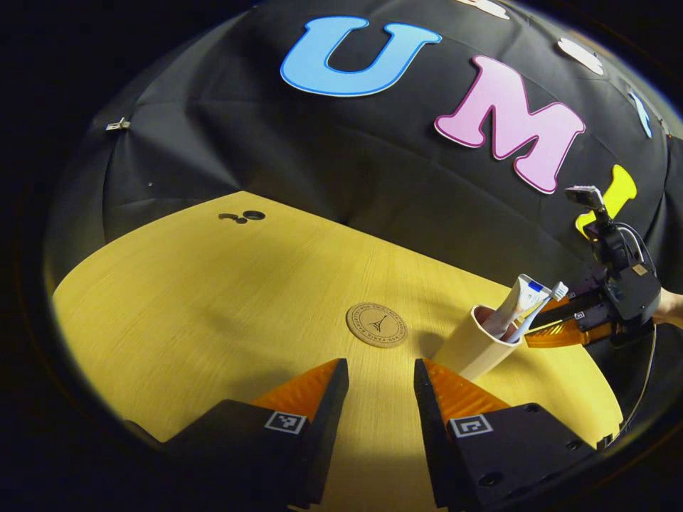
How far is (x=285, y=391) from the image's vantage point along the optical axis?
0.10 m

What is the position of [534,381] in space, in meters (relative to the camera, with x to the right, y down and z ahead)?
(0.301, 0.239, 0.215)

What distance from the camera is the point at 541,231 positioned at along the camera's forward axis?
43.0cm

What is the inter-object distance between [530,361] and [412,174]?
1.646ft

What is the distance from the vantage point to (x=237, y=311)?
0.25 m

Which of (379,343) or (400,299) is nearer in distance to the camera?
(379,343)

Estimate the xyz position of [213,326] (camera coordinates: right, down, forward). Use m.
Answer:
(-0.146, 0.085, 0.215)

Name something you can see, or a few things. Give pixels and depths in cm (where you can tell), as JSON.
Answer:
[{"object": "coaster", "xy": [377, 324], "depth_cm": 29.4}, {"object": "toothpaste", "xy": [516, 302]}, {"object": "bench", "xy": [216, 299], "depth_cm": 25.3}, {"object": "cup", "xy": [476, 348], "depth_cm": 19.0}]

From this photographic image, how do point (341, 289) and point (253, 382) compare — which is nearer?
point (253, 382)

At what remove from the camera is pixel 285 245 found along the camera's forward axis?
422 mm

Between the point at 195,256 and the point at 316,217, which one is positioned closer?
the point at 195,256

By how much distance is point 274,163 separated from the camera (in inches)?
20.13

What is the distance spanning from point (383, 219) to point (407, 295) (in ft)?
0.81

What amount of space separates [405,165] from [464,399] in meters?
0.48

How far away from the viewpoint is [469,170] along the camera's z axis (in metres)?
0.41

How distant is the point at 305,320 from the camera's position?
0.887ft

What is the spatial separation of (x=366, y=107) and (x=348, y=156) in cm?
13.4

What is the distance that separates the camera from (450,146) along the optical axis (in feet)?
1.28
